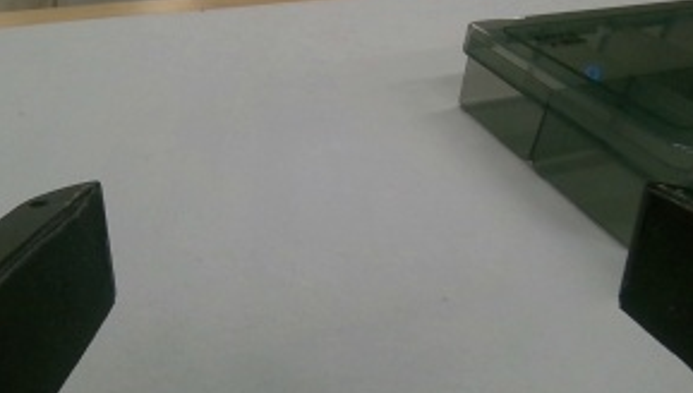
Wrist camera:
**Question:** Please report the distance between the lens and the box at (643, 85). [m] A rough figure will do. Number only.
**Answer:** 0.24

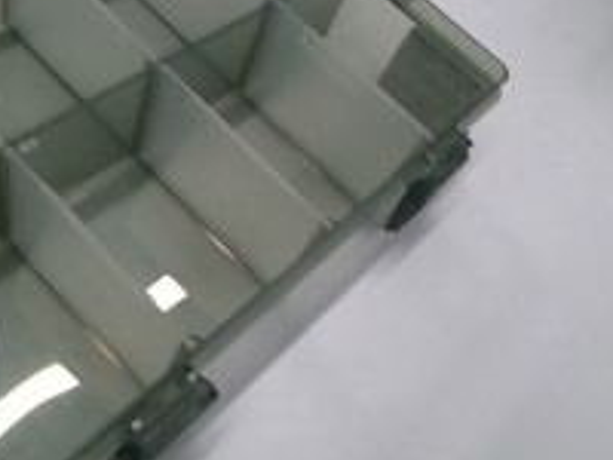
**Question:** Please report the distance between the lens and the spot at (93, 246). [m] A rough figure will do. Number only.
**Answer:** 0.14

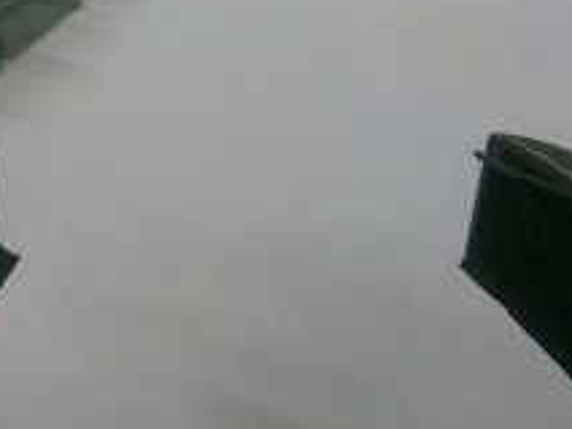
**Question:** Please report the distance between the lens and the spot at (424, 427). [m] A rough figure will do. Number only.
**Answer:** 0.14

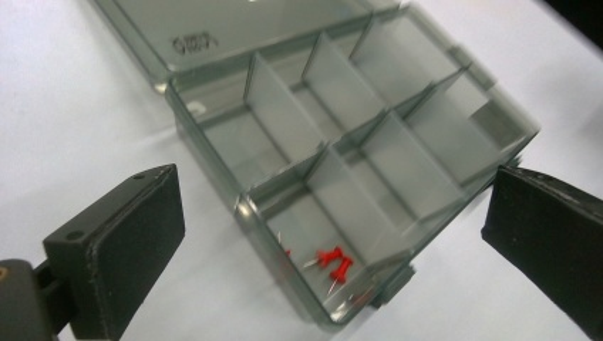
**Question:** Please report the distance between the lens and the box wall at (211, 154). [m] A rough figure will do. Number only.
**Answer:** 0.13

